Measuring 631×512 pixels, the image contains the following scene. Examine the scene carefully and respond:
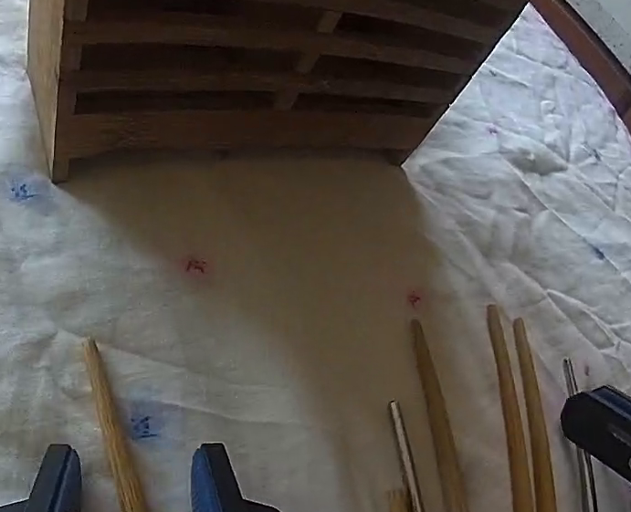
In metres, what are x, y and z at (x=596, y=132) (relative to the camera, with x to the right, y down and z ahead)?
(0.207, -0.089, 0.361)

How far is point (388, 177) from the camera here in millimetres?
216

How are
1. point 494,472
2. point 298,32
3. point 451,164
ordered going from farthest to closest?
point 451,164 > point 494,472 > point 298,32

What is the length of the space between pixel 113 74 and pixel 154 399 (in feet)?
0.266

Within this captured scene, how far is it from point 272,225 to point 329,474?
0.076 metres

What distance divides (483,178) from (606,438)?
12.3cm

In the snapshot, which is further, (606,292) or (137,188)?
(606,292)

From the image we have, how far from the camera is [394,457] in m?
0.152

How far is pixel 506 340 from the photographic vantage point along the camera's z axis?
0.657ft

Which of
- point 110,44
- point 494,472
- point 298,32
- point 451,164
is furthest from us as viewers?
point 451,164

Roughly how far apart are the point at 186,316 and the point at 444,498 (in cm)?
9.2

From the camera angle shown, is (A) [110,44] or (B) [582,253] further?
(B) [582,253]

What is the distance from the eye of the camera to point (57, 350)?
0.123 meters

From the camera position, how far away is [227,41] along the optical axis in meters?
0.136

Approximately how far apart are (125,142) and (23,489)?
0.098 metres

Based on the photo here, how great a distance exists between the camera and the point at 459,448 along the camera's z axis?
165 mm

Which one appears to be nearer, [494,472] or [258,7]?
[258,7]

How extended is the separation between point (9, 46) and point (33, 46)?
0.099 feet

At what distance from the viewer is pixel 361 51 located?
161 mm

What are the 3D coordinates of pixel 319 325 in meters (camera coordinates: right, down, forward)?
(0.001, 0.020, 0.163)

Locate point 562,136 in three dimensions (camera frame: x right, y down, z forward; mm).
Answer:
(159, -75, 324)

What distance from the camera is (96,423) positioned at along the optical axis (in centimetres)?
11.8

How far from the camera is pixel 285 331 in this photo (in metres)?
0.156
